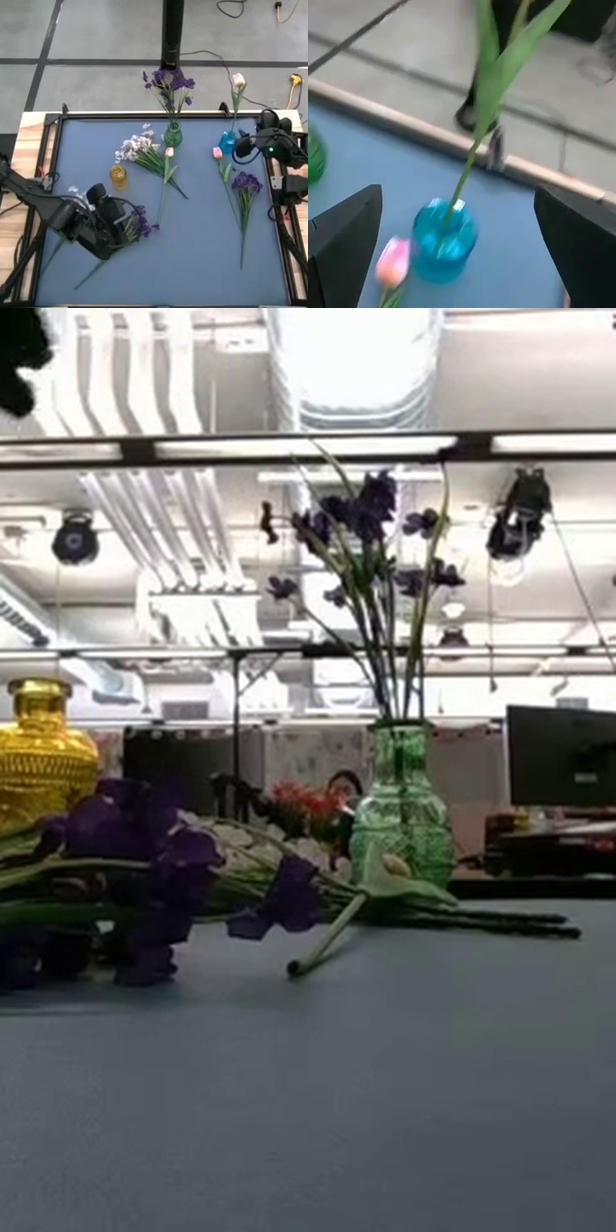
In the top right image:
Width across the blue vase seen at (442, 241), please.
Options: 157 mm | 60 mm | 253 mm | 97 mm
60 mm
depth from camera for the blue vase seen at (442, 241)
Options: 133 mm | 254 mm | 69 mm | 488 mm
254 mm
